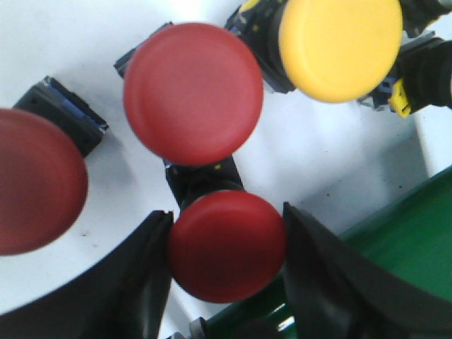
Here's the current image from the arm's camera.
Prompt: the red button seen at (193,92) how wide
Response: ~3.7 cm

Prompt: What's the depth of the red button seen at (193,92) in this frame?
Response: ~9.1 cm

